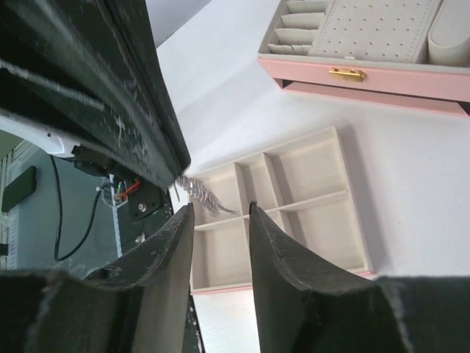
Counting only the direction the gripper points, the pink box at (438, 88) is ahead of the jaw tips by 16.5 centimeters.
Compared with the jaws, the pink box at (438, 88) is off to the right.
